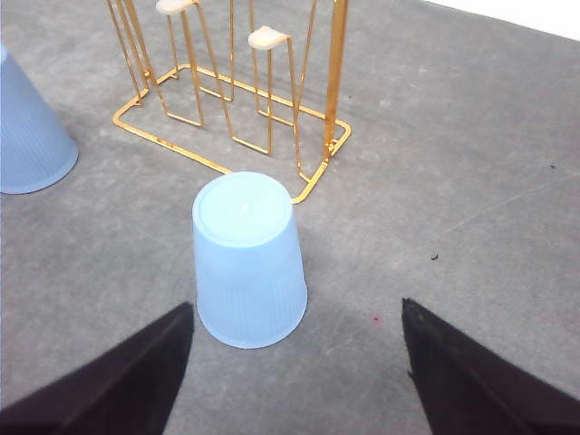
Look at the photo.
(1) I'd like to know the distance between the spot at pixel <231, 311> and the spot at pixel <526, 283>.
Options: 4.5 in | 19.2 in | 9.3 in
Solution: 9.3 in
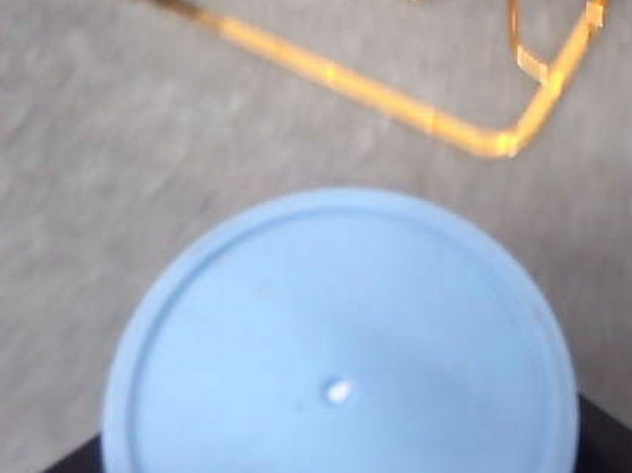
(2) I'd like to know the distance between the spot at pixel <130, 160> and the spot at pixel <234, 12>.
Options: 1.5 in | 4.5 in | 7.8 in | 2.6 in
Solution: 2.6 in
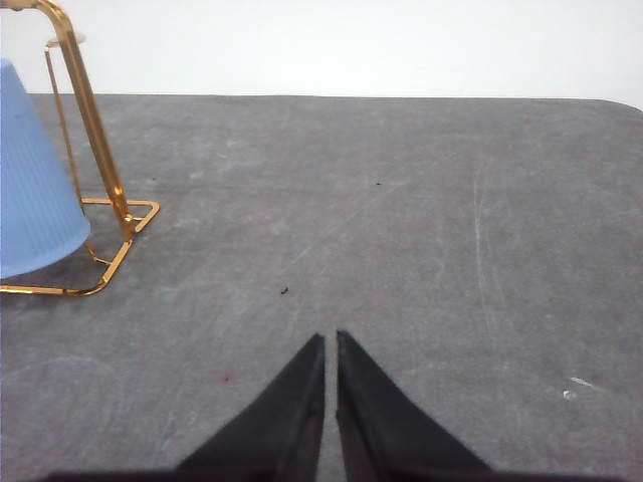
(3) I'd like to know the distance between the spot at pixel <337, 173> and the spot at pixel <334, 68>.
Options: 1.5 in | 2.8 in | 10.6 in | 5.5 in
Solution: 10.6 in
